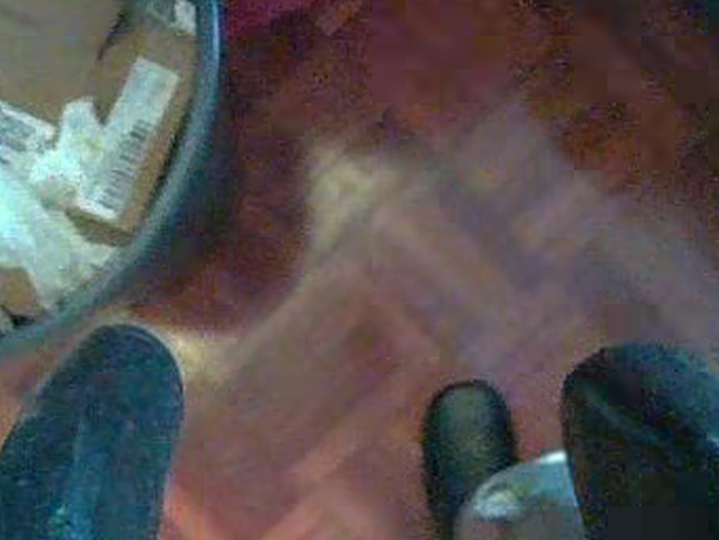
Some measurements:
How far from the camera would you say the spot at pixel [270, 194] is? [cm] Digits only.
64.9
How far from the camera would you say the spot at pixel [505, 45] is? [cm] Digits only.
66.3
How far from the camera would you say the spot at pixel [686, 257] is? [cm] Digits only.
65.1
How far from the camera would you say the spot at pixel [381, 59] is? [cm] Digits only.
66.1
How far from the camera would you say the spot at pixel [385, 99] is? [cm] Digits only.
65.8
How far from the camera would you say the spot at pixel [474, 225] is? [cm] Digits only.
65.3
